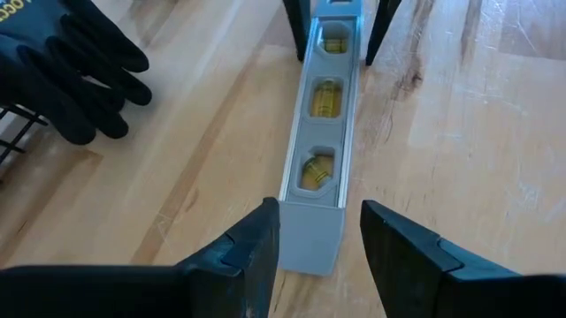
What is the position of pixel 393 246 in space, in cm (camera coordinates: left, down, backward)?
(-2.8, 2.2, -7.4)

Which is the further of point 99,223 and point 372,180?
point 99,223

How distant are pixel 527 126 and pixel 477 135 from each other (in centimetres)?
3.0

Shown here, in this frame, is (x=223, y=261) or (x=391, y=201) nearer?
(x=223, y=261)

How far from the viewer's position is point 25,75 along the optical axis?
0.17 metres

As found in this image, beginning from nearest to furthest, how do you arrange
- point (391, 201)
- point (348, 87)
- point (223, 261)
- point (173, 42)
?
point (223, 261)
point (391, 201)
point (348, 87)
point (173, 42)

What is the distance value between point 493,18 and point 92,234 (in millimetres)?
338

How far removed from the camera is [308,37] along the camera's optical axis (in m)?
0.22

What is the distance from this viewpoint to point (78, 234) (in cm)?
20.7

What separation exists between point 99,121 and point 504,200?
27.3 cm

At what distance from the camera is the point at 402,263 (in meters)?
0.07

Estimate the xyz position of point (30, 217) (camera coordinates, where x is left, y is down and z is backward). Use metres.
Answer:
(0.198, 0.043, -0.220)

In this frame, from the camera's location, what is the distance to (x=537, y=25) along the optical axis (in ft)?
0.68

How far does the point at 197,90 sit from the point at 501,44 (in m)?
0.23

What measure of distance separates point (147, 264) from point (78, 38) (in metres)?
0.16

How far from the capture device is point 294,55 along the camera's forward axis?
23.7 centimetres

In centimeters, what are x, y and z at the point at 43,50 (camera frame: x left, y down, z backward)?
(16.0, -7.4, -18.7)

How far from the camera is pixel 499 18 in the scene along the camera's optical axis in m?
0.21

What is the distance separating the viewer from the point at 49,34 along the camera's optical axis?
7.50 inches

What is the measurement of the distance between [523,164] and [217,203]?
194mm

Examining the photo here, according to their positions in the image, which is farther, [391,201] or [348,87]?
[348,87]

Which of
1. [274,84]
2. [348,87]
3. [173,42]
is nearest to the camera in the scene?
[348,87]

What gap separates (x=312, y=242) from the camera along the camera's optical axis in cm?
16.4
